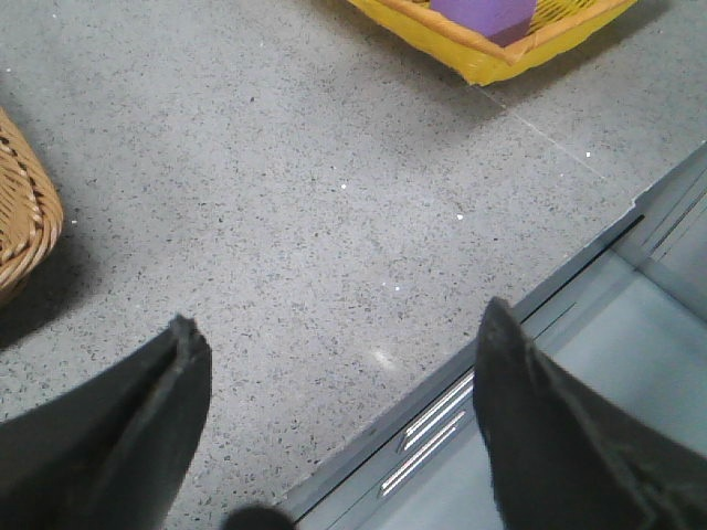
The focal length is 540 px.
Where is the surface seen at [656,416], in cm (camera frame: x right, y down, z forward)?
(64.1, 37.4, 115.8)

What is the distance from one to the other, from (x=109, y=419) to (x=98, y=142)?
35.2 centimetres

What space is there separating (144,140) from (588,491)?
37.4 centimetres

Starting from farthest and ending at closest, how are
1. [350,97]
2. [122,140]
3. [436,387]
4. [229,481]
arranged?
[350,97] → [122,140] → [436,387] → [229,481]

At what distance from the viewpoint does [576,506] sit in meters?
0.077

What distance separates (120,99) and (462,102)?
0.853 feet

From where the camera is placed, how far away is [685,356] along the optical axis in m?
1.245

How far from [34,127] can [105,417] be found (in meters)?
0.382

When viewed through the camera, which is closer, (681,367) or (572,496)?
(572,496)

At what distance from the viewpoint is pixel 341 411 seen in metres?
0.279

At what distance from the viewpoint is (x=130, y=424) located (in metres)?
0.079

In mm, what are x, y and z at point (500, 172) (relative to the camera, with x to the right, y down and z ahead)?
(104, -48, 384)

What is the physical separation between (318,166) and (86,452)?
320 millimetres

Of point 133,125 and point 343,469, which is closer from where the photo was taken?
point 343,469

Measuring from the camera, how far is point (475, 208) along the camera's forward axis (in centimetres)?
36.4

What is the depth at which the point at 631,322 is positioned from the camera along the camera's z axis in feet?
4.215

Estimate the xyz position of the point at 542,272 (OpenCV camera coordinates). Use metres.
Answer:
(0.117, 0.020, 0.337)

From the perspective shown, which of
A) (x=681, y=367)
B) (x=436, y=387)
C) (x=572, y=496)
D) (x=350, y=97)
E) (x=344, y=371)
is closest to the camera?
(x=572, y=496)

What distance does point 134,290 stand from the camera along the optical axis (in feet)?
1.030

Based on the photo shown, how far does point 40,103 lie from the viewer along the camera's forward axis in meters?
0.401

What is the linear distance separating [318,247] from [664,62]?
0.356 metres

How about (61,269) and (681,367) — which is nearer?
(61,269)

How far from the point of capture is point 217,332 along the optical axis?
0.989ft
